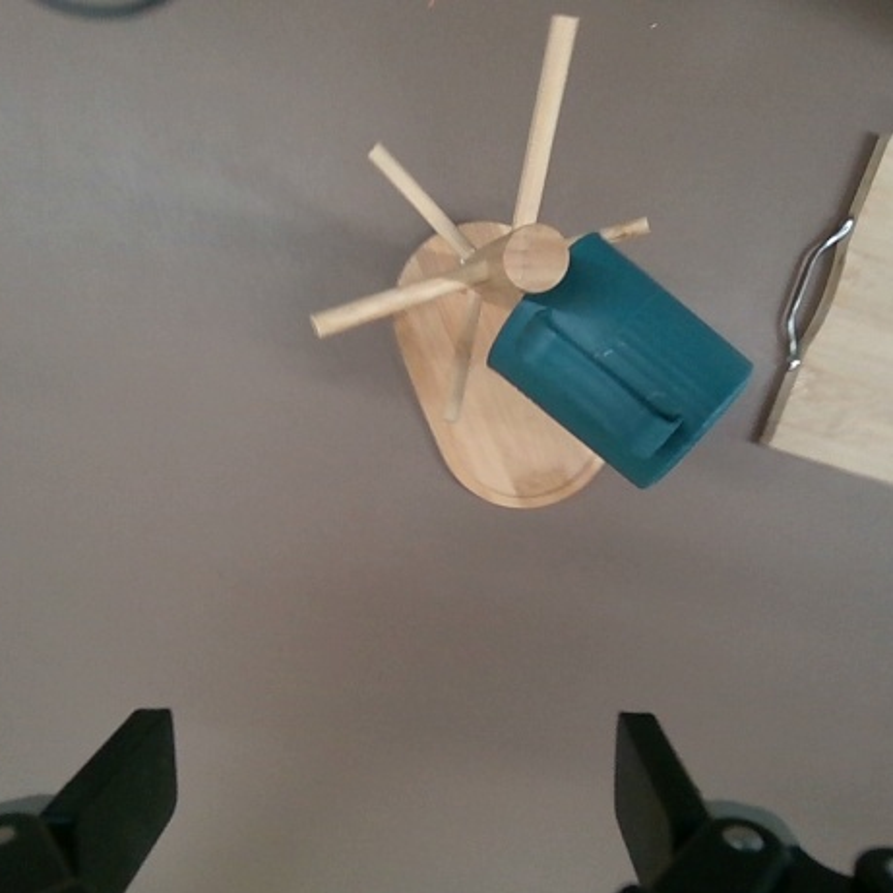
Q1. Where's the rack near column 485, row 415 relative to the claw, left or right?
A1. Right.

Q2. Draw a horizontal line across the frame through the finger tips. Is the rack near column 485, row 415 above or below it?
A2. Above.

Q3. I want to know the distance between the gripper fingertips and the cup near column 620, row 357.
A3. 20.5 cm.

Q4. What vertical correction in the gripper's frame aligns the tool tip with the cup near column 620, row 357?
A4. 9.7 cm up.

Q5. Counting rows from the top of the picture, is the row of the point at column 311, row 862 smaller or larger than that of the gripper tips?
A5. Larger.

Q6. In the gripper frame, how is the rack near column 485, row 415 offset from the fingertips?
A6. 4.2 cm right, 7.0 cm up, 41.0 cm forward.

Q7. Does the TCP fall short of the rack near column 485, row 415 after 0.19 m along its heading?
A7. Yes.

